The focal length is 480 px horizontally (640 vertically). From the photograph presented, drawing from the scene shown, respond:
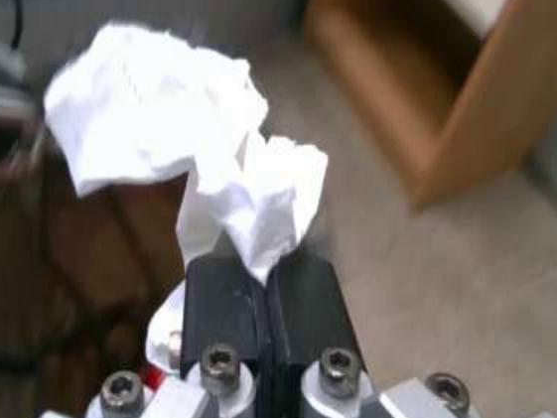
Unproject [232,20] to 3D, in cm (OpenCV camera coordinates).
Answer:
(-9.4, -27.7, 95.5)

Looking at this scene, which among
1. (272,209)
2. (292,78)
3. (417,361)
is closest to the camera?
(272,209)

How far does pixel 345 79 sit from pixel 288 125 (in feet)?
0.440

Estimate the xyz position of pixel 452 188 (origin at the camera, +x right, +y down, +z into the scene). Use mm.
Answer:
(301, -26, 904)

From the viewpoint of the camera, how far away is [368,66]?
99.0 cm

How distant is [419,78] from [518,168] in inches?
9.16

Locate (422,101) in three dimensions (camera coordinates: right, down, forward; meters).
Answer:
(0.266, -0.151, 0.968)

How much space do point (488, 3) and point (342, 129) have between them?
0.332m

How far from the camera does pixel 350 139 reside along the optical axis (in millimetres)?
971

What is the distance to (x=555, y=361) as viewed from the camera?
2.642ft

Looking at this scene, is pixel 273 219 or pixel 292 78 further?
pixel 292 78

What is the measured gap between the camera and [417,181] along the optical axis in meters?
0.877

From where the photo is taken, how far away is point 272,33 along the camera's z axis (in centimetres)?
104.0

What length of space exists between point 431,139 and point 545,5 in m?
0.254

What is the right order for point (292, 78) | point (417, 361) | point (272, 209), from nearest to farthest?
point (272, 209)
point (417, 361)
point (292, 78)

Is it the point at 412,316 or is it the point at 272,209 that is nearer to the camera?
the point at 272,209

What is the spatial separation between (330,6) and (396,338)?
531 mm

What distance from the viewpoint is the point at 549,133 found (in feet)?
3.221

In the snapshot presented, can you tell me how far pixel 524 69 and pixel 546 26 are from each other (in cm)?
5.3

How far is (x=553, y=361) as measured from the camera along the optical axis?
80.4cm

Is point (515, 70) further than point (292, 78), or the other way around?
point (292, 78)

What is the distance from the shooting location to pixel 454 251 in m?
0.886

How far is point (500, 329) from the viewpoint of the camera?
819mm
